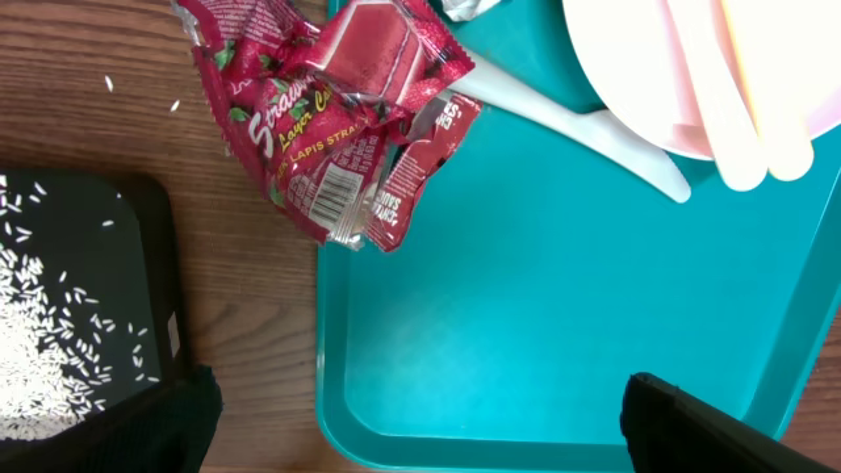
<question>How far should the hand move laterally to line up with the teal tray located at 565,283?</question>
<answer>Should be 3.3 inches to the right.</answer>
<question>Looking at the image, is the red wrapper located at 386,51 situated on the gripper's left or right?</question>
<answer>The answer is left.</answer>
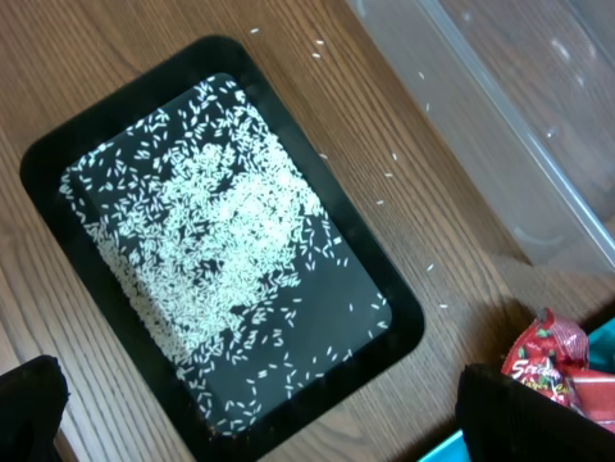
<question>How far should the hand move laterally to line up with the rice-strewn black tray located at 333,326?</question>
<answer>Should be 2.2 inches to the right.</answer>
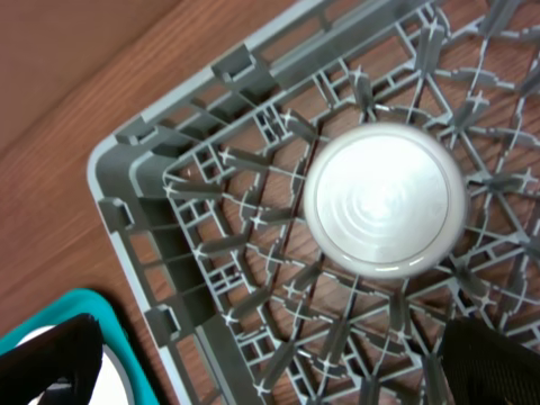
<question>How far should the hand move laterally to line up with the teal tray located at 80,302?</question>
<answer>Should be 8.6 inches to the left.</answer>
